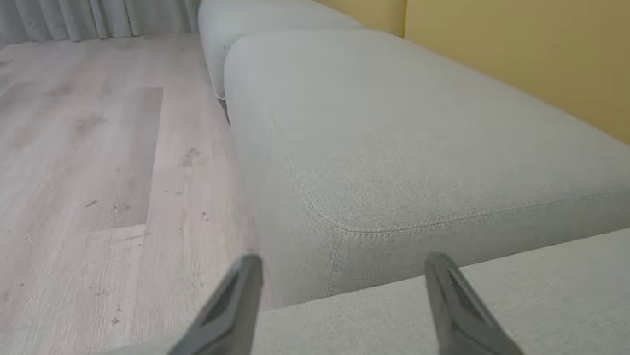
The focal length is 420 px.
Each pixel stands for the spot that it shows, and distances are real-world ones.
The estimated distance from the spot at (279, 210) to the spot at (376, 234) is 16.8 centimeters.
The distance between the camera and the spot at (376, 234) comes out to 45.3 centimeters.
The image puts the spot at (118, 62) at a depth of 248.4 centimeters.
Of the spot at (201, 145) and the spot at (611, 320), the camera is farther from the spot at (201, 145).
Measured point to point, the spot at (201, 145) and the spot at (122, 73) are 109.6 centimeters apart.
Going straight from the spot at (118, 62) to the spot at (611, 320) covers 267.5 centimeters.
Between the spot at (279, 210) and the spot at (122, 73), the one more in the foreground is the spot at (279, 210).
